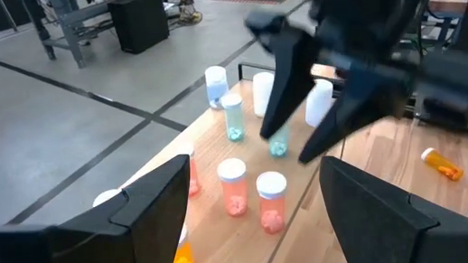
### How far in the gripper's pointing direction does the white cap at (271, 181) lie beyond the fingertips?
5.0 inches

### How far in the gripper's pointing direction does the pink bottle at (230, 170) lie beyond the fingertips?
5.8 inches

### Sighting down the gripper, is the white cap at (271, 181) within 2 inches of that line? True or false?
False

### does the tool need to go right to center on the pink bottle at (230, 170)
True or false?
False

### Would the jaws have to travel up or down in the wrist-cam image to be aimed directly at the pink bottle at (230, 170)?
Down

